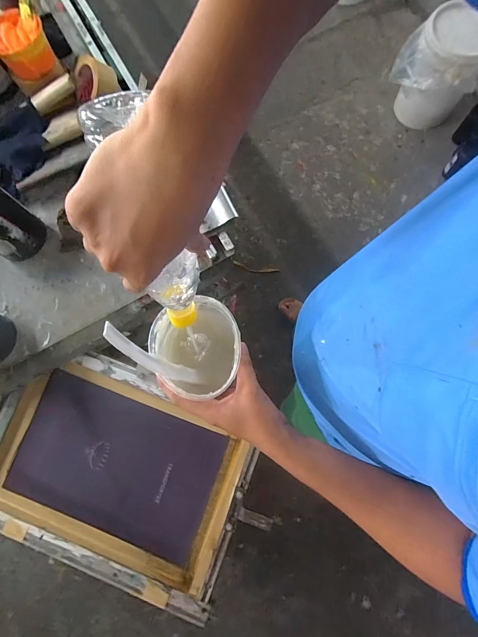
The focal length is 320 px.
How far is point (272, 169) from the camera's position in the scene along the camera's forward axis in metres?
1.530

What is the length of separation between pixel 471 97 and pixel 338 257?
0.897m

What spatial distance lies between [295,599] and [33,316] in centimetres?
132.3

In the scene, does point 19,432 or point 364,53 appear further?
point 364,53

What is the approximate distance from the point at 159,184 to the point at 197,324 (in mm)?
239

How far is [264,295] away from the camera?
1.445m

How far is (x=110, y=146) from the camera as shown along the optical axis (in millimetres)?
181

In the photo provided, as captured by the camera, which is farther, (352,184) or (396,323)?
(352,184)

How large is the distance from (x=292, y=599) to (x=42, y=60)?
175.2 cm

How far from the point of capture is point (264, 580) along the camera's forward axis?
119.9 cm

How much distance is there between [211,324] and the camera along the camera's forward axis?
16.20 inches

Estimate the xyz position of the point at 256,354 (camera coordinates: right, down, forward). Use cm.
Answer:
(7.5, 15.1, 137.7)

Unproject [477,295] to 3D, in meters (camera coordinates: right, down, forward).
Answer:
(0.155, -0.016, 0.212)

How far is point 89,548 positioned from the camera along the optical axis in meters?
0.625

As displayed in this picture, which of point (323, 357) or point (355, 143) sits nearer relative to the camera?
point (323, 357)

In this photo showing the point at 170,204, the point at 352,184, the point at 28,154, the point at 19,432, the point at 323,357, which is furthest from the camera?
the point at 352,184

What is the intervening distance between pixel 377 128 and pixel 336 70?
0.385m

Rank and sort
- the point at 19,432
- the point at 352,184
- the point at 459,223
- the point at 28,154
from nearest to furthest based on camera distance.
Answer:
the point at 459,223 < the point at 28,154 < the point at 19,432 < the point at 352,184

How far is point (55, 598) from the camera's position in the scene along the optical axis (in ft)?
3.851

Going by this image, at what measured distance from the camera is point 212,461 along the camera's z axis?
0.683m

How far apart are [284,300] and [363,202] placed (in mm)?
607

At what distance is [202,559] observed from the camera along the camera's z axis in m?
0.631

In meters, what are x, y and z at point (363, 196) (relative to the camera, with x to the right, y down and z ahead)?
(0.588, -0.584, 1.507)
